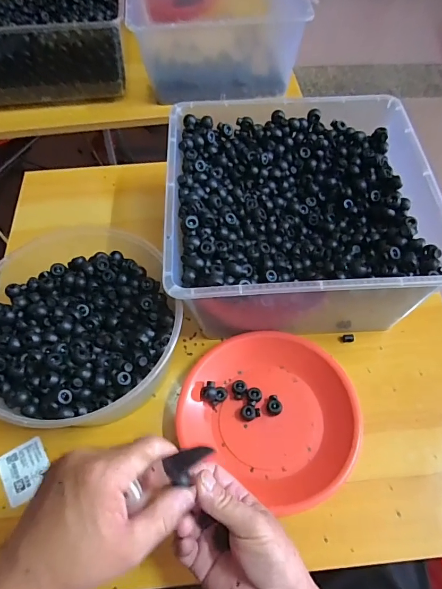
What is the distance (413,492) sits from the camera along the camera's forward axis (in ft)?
1.34

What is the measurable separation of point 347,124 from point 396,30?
145.2 cm

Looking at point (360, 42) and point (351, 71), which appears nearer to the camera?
point (351, 71)

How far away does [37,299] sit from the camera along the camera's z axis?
47.5cm

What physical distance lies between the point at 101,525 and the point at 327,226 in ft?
1.32

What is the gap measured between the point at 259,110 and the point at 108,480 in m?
0.47

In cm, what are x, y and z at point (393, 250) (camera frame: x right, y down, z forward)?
(18.7, -4.7, 43.4)

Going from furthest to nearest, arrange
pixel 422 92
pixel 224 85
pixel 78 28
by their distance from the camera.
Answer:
1. pixel 422 92
2. pixel 224 85
3. pixel 78 28

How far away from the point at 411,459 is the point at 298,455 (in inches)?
4.80

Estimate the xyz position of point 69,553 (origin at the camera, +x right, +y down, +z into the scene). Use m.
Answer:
(-0.096, 0.164, 0.253)

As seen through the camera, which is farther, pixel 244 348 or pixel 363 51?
pixel 363 51

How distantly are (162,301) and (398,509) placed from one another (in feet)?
1.12

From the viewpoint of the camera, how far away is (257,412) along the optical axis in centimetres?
44.9

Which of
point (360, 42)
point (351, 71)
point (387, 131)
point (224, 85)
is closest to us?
point (387, 131)

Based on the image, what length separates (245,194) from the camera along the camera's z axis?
0.52 metres

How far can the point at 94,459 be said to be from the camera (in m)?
0.28

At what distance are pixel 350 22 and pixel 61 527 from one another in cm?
206.1

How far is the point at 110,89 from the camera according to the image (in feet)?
2.47

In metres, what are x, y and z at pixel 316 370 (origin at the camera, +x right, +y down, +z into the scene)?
(0.112, 0.090, 0.468)

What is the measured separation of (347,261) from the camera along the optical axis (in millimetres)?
458

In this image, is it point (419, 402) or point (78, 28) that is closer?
point (419, 402)

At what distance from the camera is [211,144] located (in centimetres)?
52.9

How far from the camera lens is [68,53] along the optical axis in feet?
2.19
